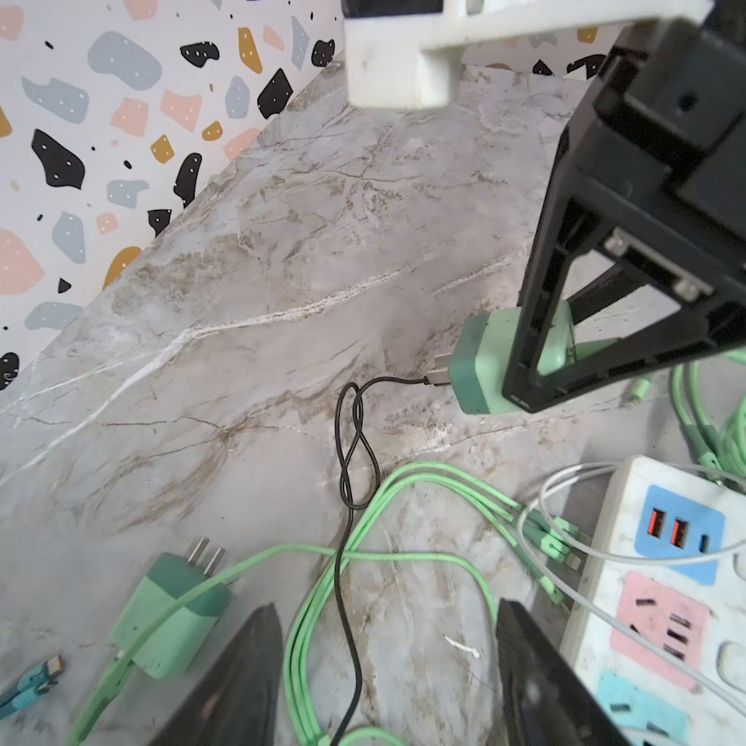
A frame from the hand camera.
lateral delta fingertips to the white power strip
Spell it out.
right by one hundred forty-one millimetres
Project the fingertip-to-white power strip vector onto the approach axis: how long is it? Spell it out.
fifty-eight millimetres
